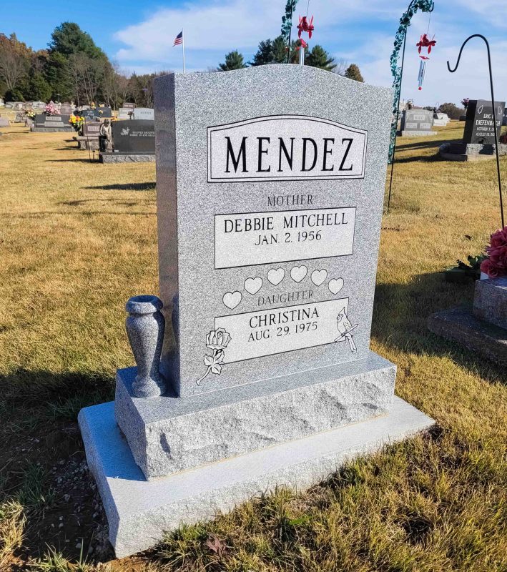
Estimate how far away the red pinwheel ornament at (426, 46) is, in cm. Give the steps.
Edges: (431, 38), (420, 57)
True span ≈ 28.2 cm
Span in the image = sqrt((431 - 420)^2 + (57 - 38)^2) = 22 px
Focal length ≈ 490 px
Distance from the camera = focal length * true span / span in the image = 490 * 28.2 / 22 = 628.1 cm
